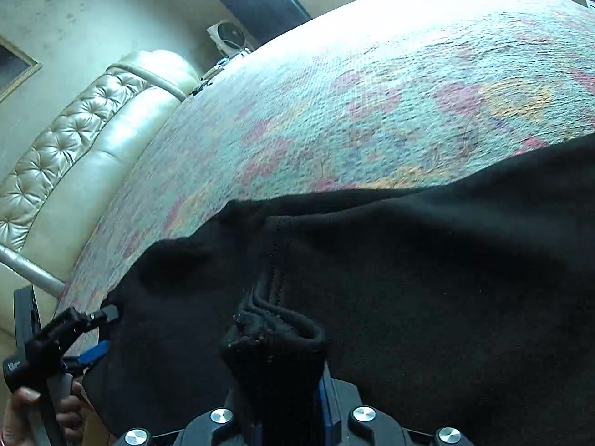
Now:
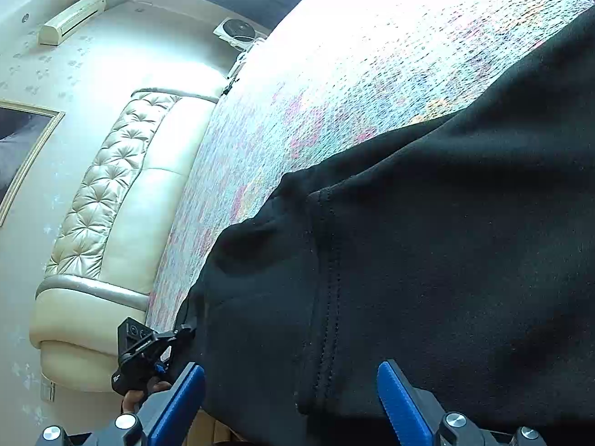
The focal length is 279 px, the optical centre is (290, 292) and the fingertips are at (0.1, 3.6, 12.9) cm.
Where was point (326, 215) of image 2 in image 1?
[271, 251]
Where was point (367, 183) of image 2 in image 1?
[325, 227]
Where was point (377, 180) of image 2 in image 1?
[337, 227]
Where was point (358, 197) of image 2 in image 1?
[312, 239]
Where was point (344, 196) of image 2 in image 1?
[297, 235]
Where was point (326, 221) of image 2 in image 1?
[270, 263]
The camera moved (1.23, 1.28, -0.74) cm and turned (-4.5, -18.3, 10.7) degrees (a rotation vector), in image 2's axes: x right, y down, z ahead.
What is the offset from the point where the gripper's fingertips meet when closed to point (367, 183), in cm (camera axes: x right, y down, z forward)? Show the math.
Same point in image 1: (325, 227)
Lens distortion: too large to triangulate
Depth by eye ≈ 15.1 cm
Right of the camera ≈ 4.5 cm
Down from the camera ≈ -6.4 cm
From the fingertips = (right, down, depth) - fingertips = (4.5, -6.4, 15.1) - (0.1, 3.6, 12.9) = (4.4, -10.0, 2.2) cm
Between the fingers? no
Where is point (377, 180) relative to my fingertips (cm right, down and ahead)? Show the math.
Same point in image 1: (337, 227)
Lens distortion: too large to triangulate
Depth by eye ≈ 14.6 cm
Right of the camera ≈ 5.0 cm
Down from the camera ≈ -6.5 cm
From the fingertips = (right, down, depth) - fingertips = (5.0, -6.5, 14.6) - (0.1, 3.6, 12.9) = (4.9, -10.1, 1.7) cm
Between the fingers? no
